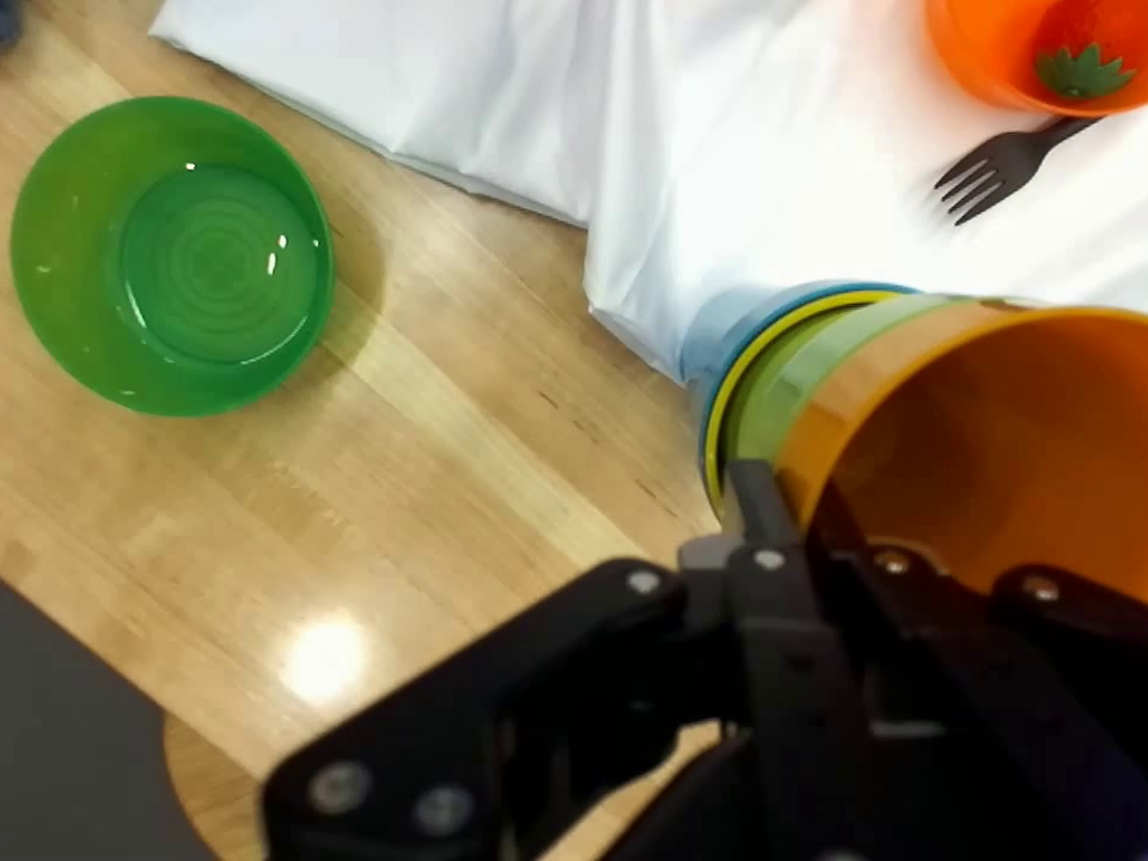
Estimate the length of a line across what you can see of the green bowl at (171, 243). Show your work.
Physical span ≈ 12.0 cm
Opposite edges: (63, 366), (282, 147)
Span in pixels = sqrt((282 - 63)^2 + (366 - 147)^2) = 310 px
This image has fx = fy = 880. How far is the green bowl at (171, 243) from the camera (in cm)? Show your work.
Depth = focal length * physical span / span in pixels = 880 * 12.0 / 310 = 34.1 cm
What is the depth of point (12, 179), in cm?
37.2
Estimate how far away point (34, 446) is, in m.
0.387
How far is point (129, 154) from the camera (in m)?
0.348
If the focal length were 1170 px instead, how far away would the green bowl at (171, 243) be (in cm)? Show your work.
Depth = focal length * physical span / span in pixels = 1170 * 12.0 / 310 = 45.3 cm
